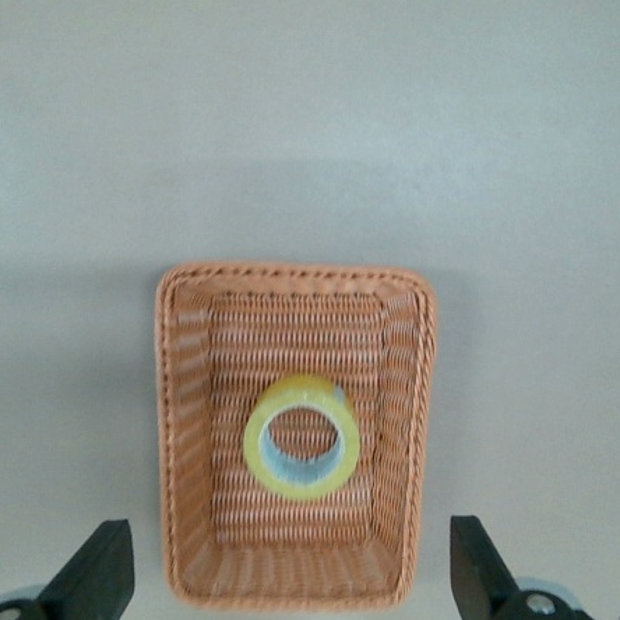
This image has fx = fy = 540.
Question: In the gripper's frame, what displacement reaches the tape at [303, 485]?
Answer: Left: 0.009 m; down: 0.129 m; forward: 0.341 m.

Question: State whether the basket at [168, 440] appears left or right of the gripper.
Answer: Left.

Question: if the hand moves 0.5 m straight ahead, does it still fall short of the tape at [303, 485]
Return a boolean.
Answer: False

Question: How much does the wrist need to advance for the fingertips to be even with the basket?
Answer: Approx. 0.318 m.

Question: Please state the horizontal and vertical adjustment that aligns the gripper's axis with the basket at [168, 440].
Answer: Left: 0.130 m; down: 0.077 m.

